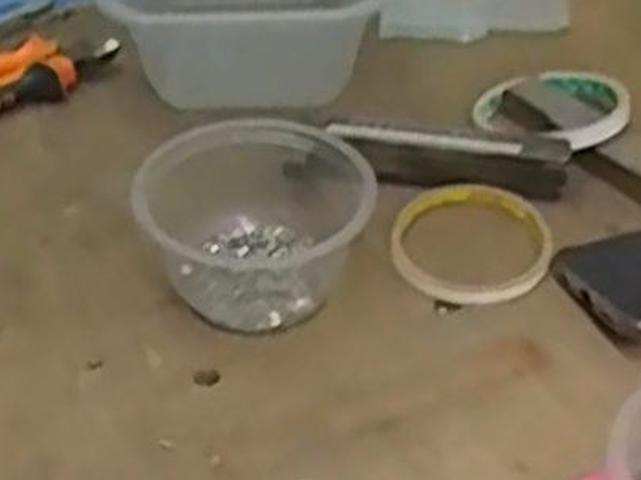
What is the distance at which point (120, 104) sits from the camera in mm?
707

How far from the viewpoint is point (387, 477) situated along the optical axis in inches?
20.25

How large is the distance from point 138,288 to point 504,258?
0.186m

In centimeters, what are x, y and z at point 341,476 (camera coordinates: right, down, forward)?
(0.9, 10.4, 51.5)

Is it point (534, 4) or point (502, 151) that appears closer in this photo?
point (502, 151)

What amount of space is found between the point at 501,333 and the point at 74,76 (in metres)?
0.314

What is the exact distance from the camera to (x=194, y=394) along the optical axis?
54.0 centimetres

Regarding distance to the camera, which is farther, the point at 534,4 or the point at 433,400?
the point at 534,4

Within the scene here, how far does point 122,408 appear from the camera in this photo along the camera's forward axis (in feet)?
1.737

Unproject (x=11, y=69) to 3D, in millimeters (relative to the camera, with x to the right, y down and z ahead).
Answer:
(-188, -104, 708)

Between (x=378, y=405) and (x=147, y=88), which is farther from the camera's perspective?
(x=147, y=88)

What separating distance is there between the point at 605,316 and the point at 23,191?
1.032 feet

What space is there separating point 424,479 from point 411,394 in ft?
0.152

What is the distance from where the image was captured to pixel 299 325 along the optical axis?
0.576 metres

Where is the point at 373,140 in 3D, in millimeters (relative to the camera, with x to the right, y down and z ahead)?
(28, -53, 637)

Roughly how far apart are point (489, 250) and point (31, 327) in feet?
0.775

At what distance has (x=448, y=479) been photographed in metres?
0.514

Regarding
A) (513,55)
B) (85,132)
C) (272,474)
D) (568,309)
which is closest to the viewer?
(272,474)

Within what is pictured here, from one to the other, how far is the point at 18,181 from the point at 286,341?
0.626 ft

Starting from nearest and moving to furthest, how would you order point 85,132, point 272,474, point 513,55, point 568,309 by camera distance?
point 272,474 → point 568,309 → point 85,132 → point 513,55

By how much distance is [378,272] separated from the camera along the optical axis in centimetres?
60.4

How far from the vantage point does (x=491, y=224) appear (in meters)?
0.633

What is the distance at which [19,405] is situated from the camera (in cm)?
53.2
